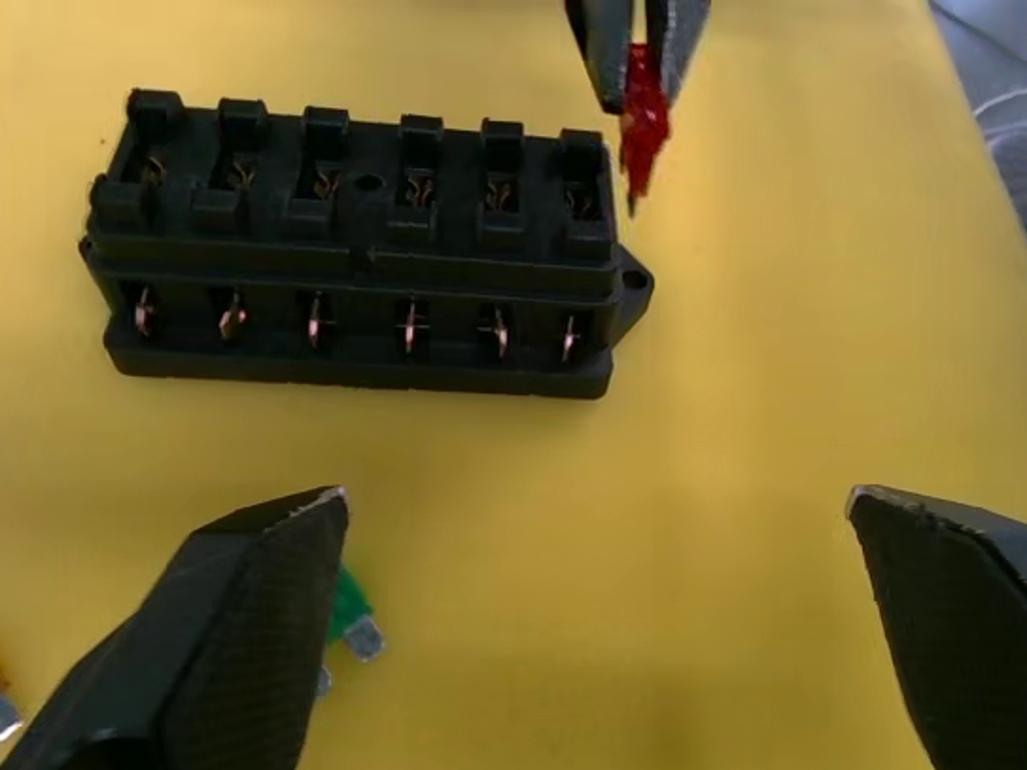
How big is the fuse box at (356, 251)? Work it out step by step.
Real size: about 10.6 cm
Endpoints: (84, 227), (651, 278)
Size in pixels = sqrt((651 - 84)^2 + (278 - 227)^2) = 569 px
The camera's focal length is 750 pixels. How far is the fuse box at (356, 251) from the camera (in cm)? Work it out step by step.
Distance = focal length * real size / size in pixels = 750 * 10.6 / 569 = 14.0 cm
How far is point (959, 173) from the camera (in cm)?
20.0
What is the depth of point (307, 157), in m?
0.136
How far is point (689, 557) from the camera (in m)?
0.128
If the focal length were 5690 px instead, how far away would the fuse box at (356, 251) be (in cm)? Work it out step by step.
Distance = focal length * real size / size in pixels = 5690 * 10.6 / 569 = 106.0 cm
